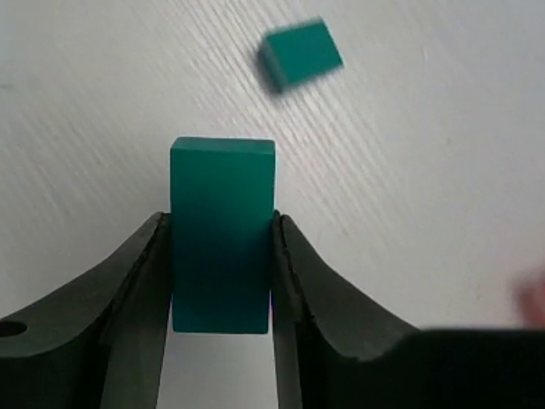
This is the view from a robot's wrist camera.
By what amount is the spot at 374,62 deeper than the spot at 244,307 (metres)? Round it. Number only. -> 0.13
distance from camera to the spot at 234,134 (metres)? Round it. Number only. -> 0.27
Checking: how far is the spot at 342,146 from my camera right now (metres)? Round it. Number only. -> 0.27
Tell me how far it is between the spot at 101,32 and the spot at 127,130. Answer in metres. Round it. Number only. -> 0.05
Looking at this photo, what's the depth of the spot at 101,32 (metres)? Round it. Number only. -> 0.26
